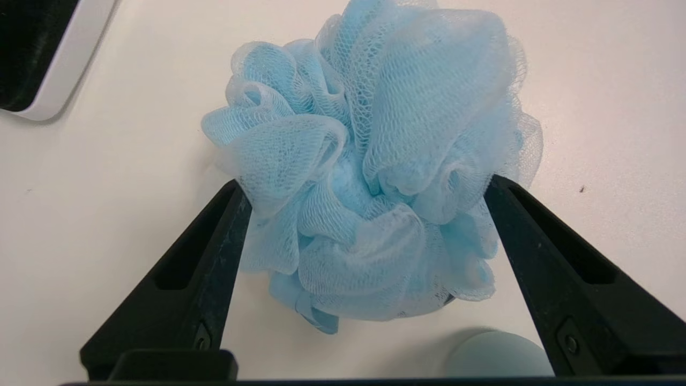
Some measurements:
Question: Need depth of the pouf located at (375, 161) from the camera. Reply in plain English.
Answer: The pouf located at (375, 161) lies at roughly 111 mm from the camera.

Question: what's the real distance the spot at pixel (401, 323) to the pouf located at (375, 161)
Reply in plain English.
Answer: distance from the spot at pixel (401, 323) to the pouf located at (375, 161) is roughly 149 mm

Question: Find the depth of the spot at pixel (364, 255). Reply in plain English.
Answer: The picture puts the spot at pixel (364, 255) at a depth of 118 mm.

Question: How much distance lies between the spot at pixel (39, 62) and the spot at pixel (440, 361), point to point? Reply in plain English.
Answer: Between the spot at pixel (39, 62) and the spot at pixel (440, 361), the distance is 319 mm.

